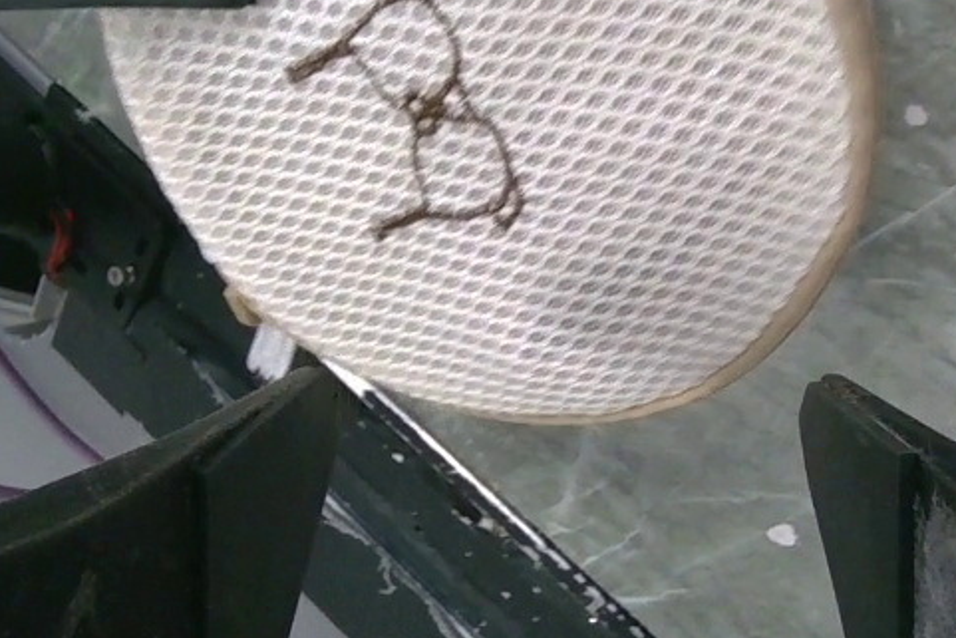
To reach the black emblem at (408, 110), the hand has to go left.
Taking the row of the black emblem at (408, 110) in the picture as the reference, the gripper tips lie below it.
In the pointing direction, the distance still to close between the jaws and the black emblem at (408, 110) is 6 cm.
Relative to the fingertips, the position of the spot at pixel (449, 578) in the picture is lower.
